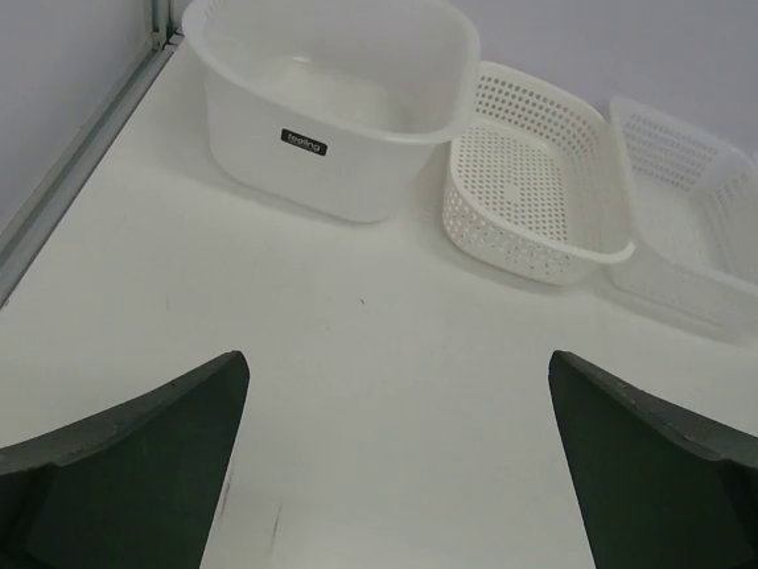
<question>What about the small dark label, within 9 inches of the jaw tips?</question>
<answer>no</answer>
